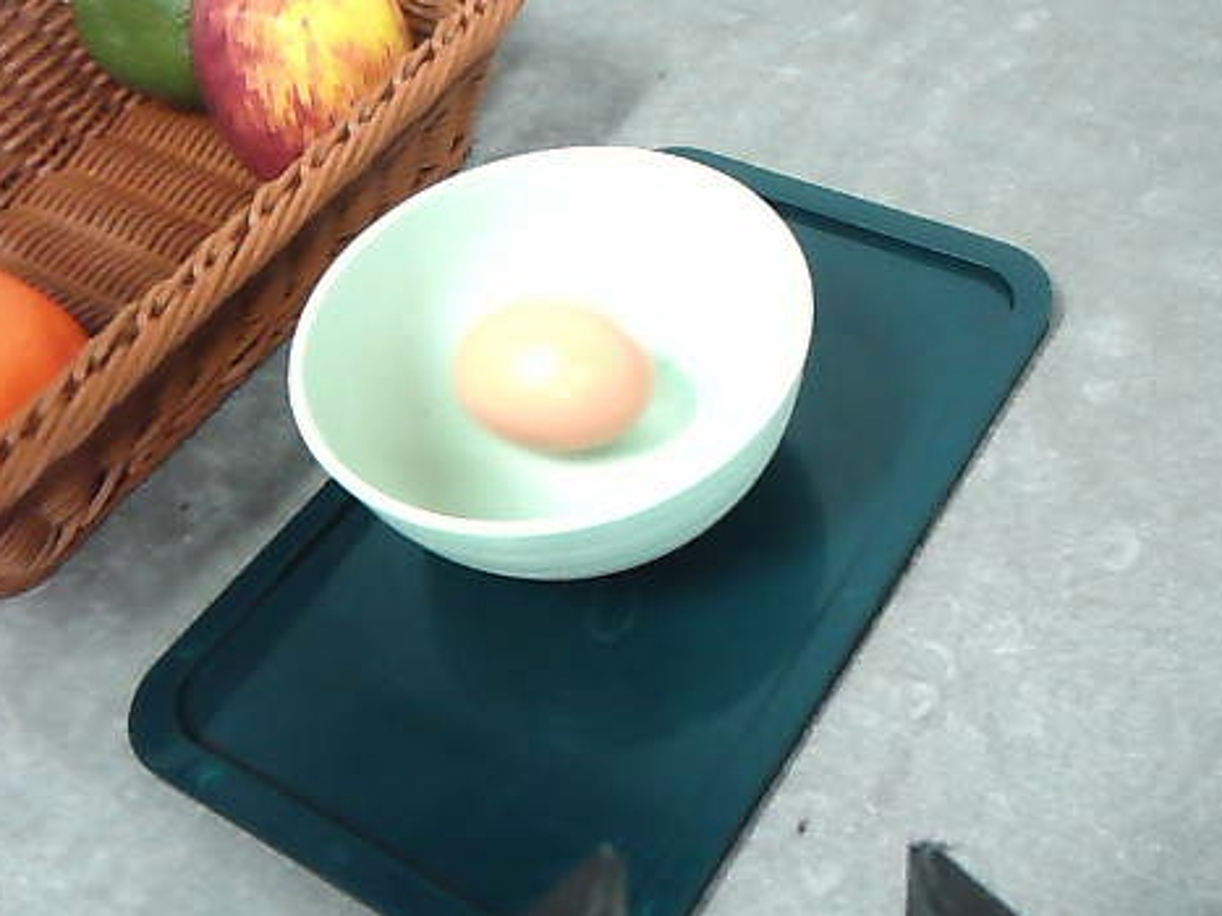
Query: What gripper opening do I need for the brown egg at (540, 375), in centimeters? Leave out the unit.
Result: 5.3
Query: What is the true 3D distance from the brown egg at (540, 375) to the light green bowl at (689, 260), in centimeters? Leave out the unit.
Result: 5.6
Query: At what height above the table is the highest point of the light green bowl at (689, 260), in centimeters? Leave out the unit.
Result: 6.4
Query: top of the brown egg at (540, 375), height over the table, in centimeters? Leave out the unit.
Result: 4.3
